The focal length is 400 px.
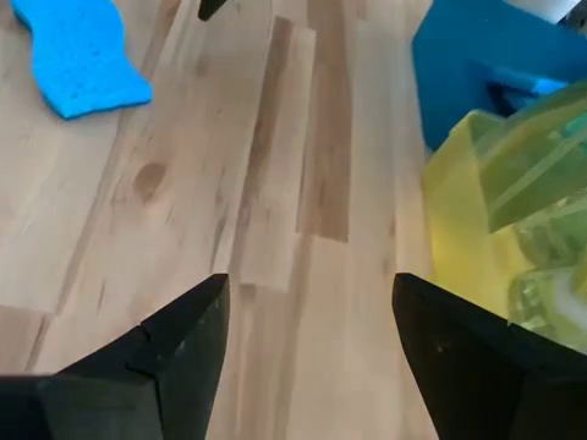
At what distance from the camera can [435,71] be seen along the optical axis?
0.443 metres

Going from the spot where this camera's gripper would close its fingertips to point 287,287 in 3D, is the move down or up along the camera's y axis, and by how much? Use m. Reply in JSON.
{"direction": "down", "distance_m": 0.029}

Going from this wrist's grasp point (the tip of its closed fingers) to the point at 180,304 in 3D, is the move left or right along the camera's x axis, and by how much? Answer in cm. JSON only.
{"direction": "left", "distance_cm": 3.1}

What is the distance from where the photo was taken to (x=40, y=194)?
0.242 meters

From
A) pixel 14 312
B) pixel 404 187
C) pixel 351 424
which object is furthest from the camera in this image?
pixel 404 187

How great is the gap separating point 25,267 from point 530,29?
0.549 m

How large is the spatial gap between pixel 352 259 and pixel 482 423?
0.236m

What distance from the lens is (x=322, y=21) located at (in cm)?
41.8

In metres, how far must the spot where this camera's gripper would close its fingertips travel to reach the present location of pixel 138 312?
0.164

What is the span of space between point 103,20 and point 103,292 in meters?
0.208

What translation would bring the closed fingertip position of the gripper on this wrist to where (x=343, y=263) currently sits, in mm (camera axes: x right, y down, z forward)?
(30, 15, 191)

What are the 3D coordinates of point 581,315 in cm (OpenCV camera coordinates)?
(15.0, 5.0, 21.0)

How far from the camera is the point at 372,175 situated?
35.0cm

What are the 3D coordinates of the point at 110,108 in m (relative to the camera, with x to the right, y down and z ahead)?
(-0.131, -0.080, 0.277)

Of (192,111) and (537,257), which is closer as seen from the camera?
(192,111)

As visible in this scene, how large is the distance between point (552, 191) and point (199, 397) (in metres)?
0.317

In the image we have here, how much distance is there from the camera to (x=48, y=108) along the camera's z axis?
26.8 centimetres

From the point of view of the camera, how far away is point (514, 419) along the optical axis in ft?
0.204

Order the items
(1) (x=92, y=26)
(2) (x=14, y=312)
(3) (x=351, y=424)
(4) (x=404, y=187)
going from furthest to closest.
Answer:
(4) (x=404, y=187)
(1) (x=92, y=26)
(3) (x=351, y=424)
(2) (x=14, y=312)

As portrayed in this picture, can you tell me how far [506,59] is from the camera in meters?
0.494

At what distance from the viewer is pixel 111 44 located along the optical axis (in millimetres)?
288

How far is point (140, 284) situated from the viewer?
0.792 feet

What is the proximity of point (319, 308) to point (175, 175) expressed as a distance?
14.0 cm

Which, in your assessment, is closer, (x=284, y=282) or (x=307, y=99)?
(x=284, y=282)

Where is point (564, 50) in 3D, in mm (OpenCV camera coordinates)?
(326, -204, 483)

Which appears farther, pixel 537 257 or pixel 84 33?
pixel 537 257

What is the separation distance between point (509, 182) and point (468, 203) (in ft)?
0.140
